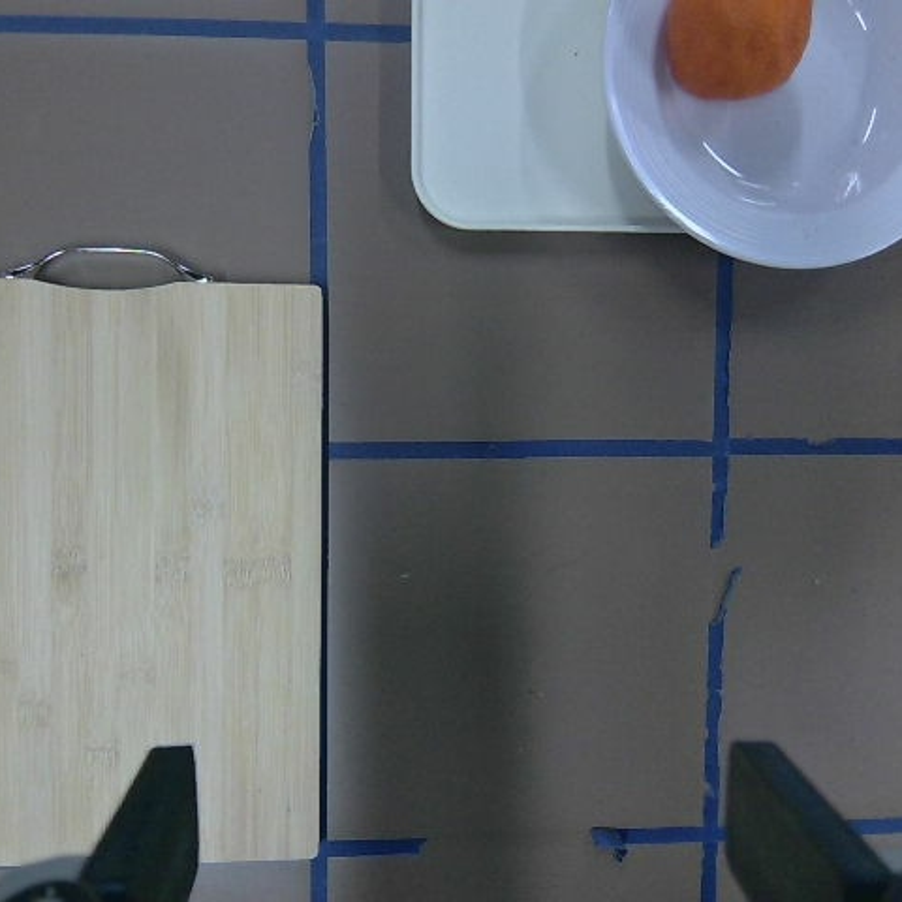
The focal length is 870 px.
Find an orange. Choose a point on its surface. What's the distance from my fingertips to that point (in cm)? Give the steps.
Where the fingertips would meet: pixel (453, 766), depth ≈ 16.0 cm
Orange: pixel (733, 47), depth ≈ 46.0 cm
Forward = object depth - fingertip depth = 46.0 - 16.0 = 30.0 cm
Right of the fingertips ≈ 17.1 cm
Down from the fingertips ≈ -27.2 cm
Straight-line distance = sqrt(forward^2 + right^2 + down^2) = sqrt(30.0^2 + 17.1^2 + (-27.2)^2) = 44.0 cm
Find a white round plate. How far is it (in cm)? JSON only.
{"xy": [808, 173], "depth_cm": 51.7}
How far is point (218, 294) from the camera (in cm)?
48.5
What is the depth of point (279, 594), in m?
0.50
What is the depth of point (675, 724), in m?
0.53
